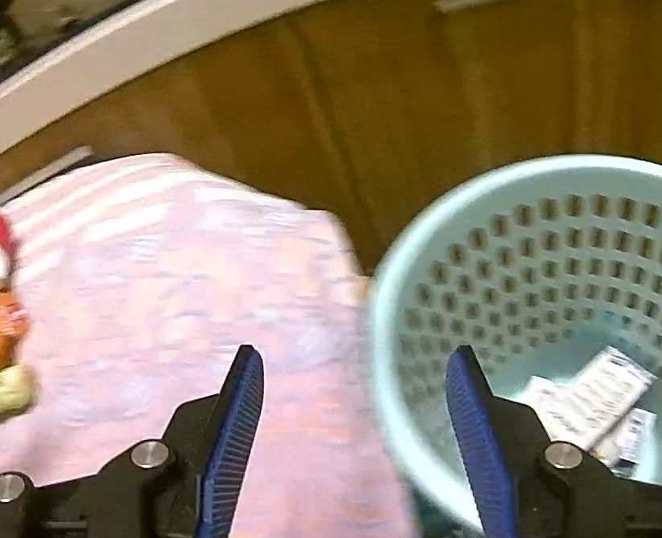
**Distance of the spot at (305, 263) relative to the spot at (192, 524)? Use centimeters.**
about 20.4 cm

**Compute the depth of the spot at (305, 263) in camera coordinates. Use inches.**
about 10.5 in

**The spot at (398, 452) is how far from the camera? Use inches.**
about 8.6 in

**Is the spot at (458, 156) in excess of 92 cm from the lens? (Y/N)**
N

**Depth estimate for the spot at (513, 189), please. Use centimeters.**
about 33.2 cm

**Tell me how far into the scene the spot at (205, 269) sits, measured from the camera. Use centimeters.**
about 27.9 cm

